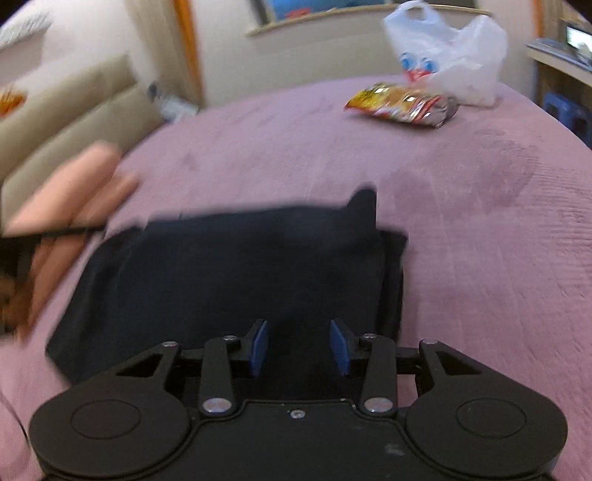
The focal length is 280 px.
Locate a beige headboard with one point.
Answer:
(66, 122)

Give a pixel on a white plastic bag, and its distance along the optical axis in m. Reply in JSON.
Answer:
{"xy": [451, 55], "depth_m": 0.594}

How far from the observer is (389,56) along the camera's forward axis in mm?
1384

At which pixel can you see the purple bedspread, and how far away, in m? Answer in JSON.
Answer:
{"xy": [462, 229], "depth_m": 0.314}

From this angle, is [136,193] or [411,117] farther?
[136,193]

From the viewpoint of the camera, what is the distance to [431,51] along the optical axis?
633mm

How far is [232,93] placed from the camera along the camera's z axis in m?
1.827

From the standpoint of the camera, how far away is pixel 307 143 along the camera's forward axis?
60.7cm

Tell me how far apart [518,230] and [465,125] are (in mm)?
371

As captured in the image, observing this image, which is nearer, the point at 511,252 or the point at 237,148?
the point at 511,252

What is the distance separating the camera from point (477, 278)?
26.2cm

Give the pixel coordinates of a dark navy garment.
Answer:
[236, 266]

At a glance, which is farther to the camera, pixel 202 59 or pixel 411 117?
pixel 202 59

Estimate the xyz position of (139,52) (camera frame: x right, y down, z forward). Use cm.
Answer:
(-122.3, -157.0, 138.9)

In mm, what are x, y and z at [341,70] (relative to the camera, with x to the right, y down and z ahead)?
(282, -1263, 1538)

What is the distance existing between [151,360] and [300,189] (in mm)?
424

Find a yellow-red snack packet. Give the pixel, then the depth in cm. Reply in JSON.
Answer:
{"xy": [400, 103], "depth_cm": 53.3}

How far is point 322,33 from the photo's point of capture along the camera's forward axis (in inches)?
54.32

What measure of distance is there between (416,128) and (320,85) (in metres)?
0.699

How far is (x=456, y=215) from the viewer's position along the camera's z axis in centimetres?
33.3

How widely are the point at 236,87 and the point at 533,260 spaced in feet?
7.083

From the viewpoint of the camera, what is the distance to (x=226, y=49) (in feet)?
5.102
